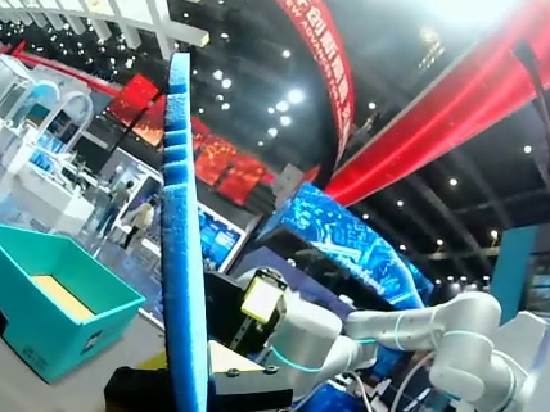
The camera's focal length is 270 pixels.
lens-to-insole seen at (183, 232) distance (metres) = 0.06
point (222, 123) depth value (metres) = 6.75
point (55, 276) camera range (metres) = 0.58
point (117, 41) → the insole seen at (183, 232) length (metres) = 8.12
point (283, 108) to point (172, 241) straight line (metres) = 5.93
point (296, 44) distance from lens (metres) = 4.17
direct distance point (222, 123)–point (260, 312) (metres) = 7.05
